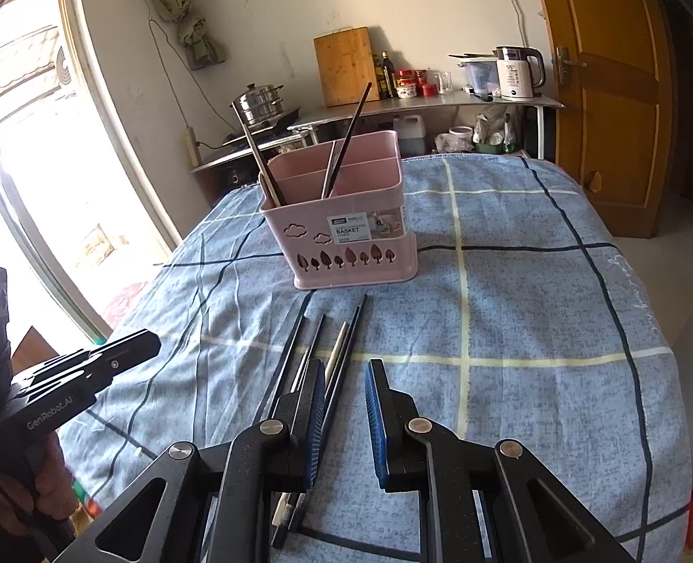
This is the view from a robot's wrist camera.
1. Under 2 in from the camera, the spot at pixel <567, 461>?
no
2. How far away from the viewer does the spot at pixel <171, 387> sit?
~11.2 in
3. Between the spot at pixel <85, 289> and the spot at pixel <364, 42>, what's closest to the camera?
the spot at pixel <364, 42>
